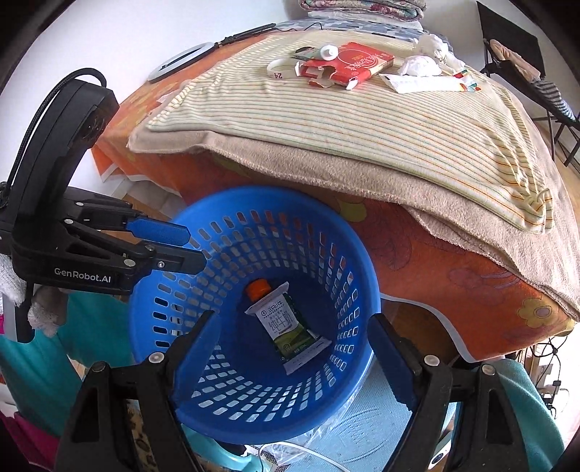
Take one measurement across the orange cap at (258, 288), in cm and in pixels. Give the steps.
Actual size ~ 4.8 cm
Opposite edges: (247, 296), (268, 282)
Size in the image = sqrt((268 - 247)**2 + (296 - 282)**2) = 25 px
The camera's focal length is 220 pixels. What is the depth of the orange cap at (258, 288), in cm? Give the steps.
Depth = focal length * actual size / size in the image = 220 * 4.8 / 25 = 42.2 cm
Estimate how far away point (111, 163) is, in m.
0.547
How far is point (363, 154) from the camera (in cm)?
15.1
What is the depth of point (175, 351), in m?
0.073
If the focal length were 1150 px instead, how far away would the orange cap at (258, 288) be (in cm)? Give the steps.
Depth = focal length * actual size / size in the image = 1150 * 4.8 / 25 = 220.8 cm
